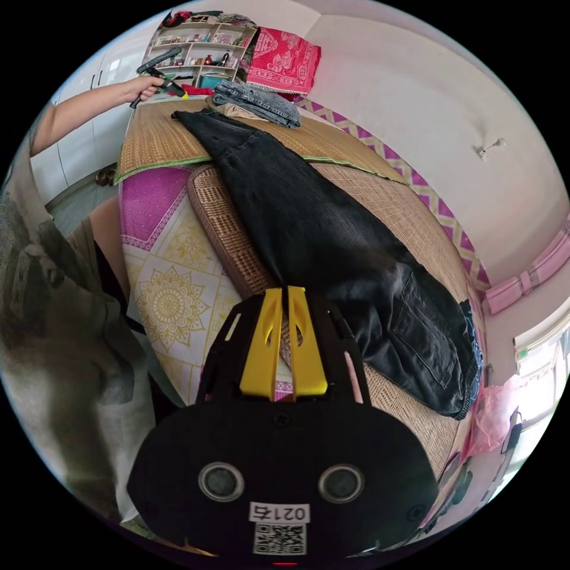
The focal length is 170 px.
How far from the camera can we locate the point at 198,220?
0.697 feet

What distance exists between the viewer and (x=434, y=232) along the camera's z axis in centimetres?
88.9

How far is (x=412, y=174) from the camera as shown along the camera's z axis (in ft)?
4.140

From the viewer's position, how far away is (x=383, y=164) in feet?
3.774

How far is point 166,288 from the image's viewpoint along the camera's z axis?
0.544 ft

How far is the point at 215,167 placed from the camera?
0.249m

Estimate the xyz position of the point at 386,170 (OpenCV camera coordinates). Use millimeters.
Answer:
(851, -1045, 1089)

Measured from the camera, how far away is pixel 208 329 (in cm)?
16.8

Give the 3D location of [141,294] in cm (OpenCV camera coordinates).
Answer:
(-16.7, 0.3, 15.0)

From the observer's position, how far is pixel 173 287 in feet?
0.558

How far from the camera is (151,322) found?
0.145 m
